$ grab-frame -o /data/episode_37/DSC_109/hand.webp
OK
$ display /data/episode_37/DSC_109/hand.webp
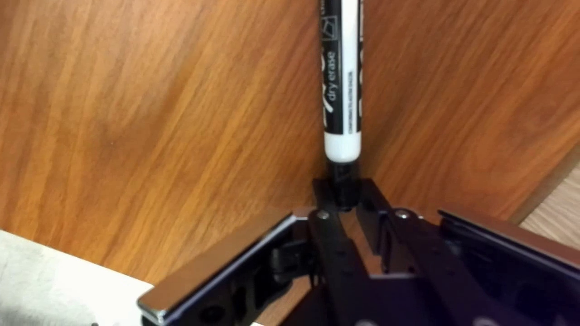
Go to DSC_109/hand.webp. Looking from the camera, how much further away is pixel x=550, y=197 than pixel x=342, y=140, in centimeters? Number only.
2.9
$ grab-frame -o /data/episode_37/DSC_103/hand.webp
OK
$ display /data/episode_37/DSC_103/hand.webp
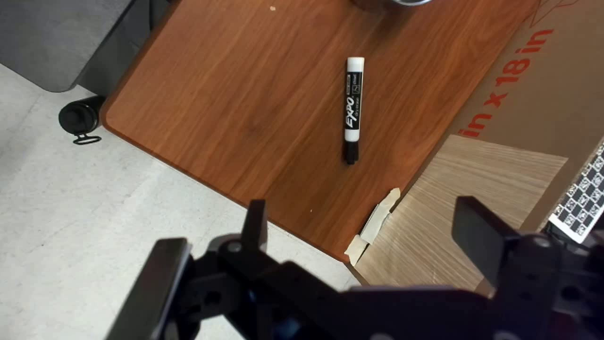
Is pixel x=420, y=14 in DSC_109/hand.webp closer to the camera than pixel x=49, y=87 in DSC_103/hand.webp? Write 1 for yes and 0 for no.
1
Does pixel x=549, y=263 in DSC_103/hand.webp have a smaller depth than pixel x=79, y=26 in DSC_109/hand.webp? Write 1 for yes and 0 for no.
1
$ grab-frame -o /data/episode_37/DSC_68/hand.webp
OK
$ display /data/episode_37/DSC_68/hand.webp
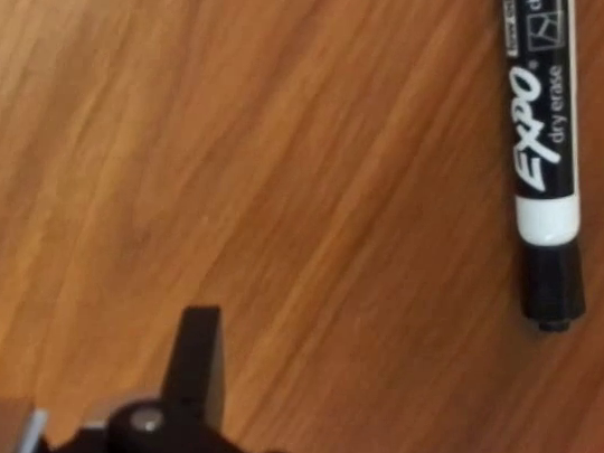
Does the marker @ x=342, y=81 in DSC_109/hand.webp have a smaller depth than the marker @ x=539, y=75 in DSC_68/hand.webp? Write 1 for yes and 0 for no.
1
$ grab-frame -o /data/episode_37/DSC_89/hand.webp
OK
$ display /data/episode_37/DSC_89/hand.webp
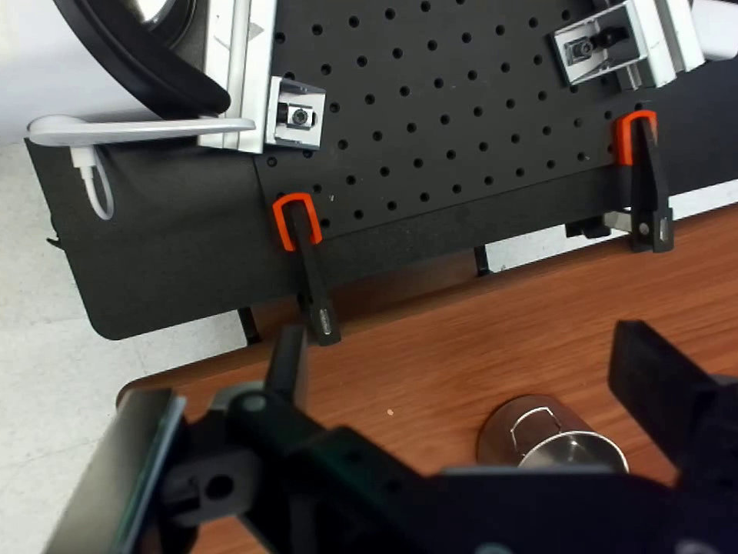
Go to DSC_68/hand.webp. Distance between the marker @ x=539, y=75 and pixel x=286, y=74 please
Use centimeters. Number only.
6.6
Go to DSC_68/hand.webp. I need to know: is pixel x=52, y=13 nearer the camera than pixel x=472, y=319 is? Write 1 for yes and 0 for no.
1
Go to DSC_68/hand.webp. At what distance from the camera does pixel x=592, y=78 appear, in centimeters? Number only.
22.7
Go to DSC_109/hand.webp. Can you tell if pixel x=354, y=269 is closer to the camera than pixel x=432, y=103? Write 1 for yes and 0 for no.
1
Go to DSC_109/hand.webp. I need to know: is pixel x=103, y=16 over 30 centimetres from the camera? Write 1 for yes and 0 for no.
0
